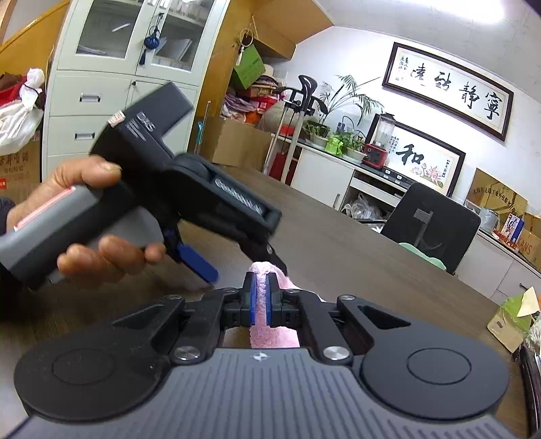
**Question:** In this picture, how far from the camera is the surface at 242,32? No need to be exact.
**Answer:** 1631 millimetres.

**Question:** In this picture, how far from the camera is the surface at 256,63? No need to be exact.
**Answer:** 1972 millimetres.

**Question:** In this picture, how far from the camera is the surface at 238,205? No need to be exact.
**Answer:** 170 millimetres.

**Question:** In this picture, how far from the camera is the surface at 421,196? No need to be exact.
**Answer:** 1046 millimetres.

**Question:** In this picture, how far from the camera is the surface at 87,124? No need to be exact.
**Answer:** 882 millimetres.

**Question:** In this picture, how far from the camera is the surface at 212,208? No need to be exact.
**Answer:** 177 millimetres.

